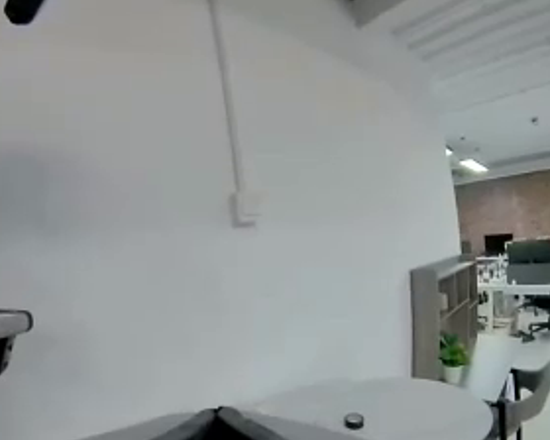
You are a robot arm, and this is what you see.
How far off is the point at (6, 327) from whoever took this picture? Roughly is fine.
21 centimeters
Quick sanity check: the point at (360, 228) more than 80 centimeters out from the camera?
Yep
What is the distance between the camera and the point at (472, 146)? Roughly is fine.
400 centimeters
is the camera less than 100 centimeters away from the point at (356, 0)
Nope
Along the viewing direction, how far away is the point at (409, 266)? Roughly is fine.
141 centimeters
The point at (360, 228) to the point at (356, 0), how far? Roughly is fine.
132 centimeters
